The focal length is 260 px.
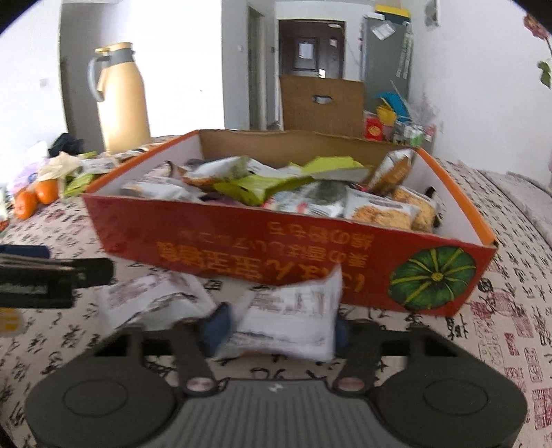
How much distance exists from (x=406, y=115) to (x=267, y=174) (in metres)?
2.425

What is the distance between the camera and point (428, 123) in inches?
65.18

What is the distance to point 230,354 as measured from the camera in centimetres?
14.0

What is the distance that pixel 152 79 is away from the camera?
2285mm

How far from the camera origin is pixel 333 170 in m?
0.192

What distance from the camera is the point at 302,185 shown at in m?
0.268

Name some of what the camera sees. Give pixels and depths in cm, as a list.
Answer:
- white snack packet (290, 321): 12.7 cm
- red cardboard box (242, 248): 16.4 cm

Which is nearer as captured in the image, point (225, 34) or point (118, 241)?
point (118, 241)

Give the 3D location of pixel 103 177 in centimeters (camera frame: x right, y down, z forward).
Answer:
(-16.9, -6.9, 20.2)

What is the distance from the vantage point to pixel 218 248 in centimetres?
17.0

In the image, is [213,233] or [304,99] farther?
[304,99]

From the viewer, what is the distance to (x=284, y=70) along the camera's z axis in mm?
3796

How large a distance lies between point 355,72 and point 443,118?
9.929ft

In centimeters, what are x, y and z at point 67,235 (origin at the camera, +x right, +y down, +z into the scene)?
(-27.2, -1.7, 25.1)

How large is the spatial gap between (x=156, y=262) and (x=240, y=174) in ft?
0.405

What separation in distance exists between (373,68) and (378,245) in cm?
302.1

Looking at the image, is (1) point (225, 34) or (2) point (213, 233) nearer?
(2) point (213, 233)

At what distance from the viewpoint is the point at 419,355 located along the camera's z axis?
0.212 feet
